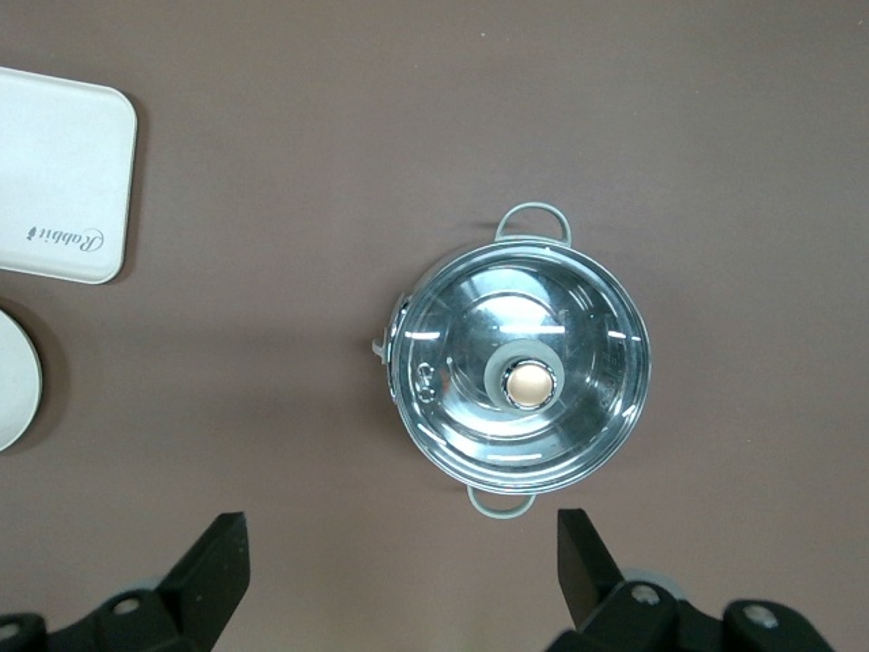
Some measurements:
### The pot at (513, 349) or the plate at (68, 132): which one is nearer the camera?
the pot

